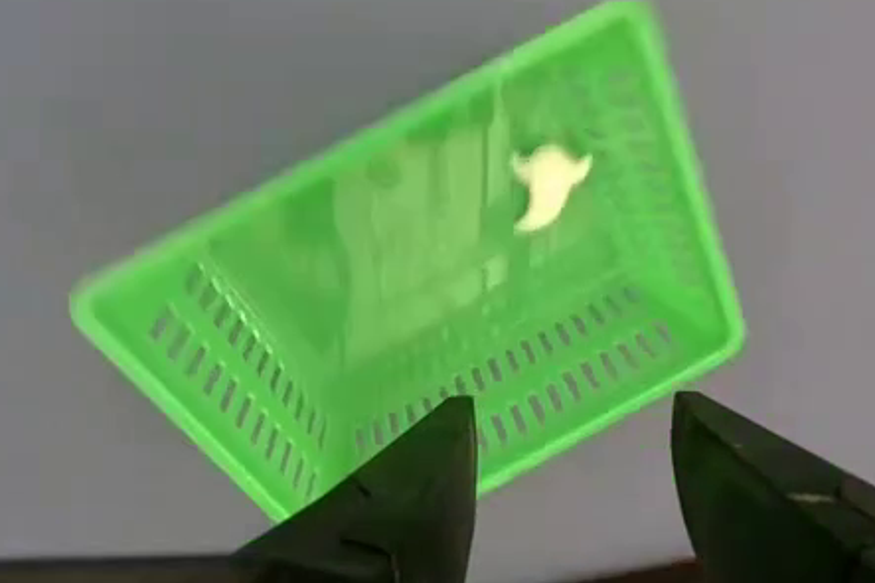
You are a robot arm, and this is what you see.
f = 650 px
Q1. How far in front of the tool tip does the green tray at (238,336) sit along the gripper's axis, ignoring sideways offset? Answer in a sentence.
A1. I'd say 9.1cm.

Q2. Left or right: which way must the jaws travel to line up with the green tray? Tell me briefly.
A2. Left!

